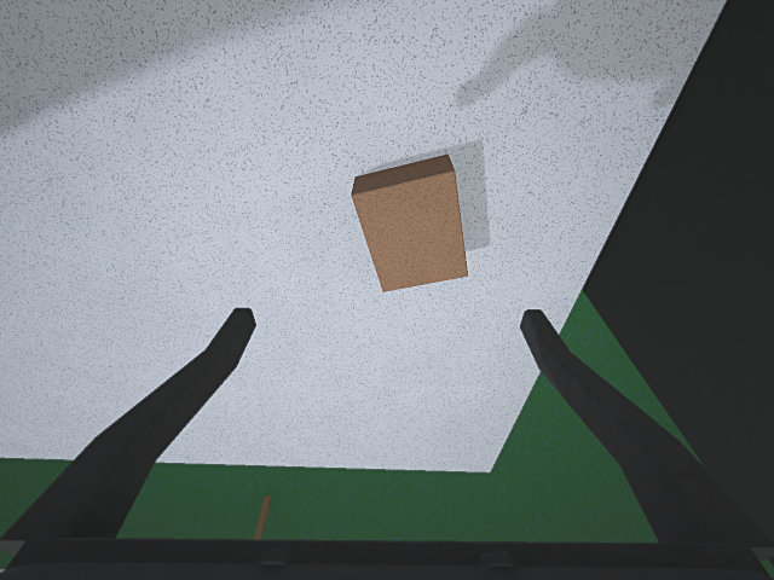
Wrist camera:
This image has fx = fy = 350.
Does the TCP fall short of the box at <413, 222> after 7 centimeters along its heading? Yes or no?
Yes
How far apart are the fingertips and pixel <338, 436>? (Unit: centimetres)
~39.3 centimeters
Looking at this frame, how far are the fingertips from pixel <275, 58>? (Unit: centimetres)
~17.5 centimeters
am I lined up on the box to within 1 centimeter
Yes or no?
No
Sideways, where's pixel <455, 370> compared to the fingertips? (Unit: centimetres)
7.3 centimeters to the right
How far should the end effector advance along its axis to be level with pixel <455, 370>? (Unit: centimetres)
~15.6 centimeters
